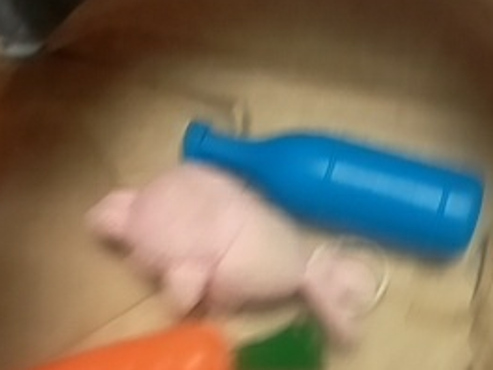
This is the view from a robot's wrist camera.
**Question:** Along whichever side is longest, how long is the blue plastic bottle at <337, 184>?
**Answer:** Estimated 11 centimetres.

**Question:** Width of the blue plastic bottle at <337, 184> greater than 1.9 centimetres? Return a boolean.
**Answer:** true

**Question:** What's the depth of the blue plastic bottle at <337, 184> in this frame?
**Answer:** Somewhere near 22 centimetres.

